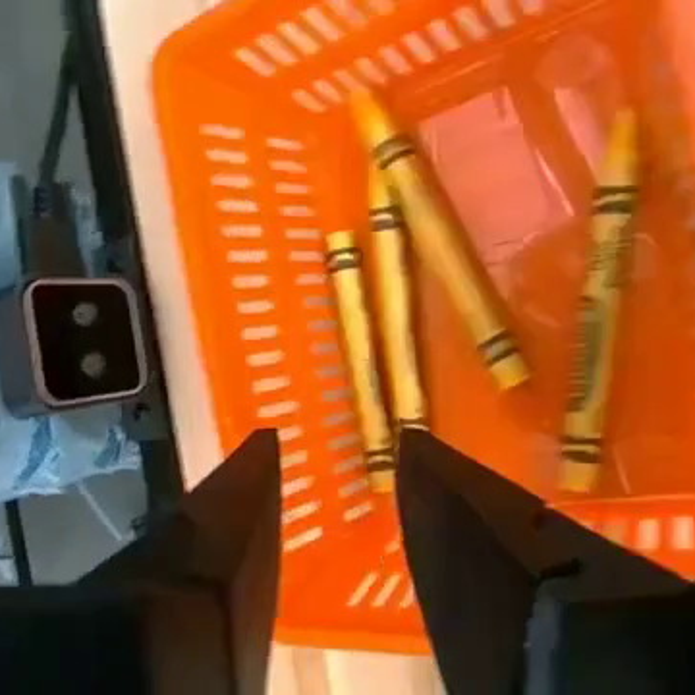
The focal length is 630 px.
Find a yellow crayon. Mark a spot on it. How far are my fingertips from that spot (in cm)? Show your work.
Where the fingertips would meet: at (349, 452), depth ~ 10.9 cm
Yellow crayon: at (616, 182), depth ~ 14.9 cm
Ahead = object depth - fingertip depth = 14.9 - 10.9 = 4.0 cm
Right of the fingertips ~ 6.8 cm
Down from the fingertips ~ -5.8 cm
Straight-line distance = sqrt(ahead**2 + right**2 + down**2) = sqrt(4.0**2 + 6.8**2 + (-5.8)**2) = 9.8 cm
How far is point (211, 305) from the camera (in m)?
0.159
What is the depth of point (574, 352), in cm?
16.0
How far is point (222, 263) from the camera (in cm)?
16.4
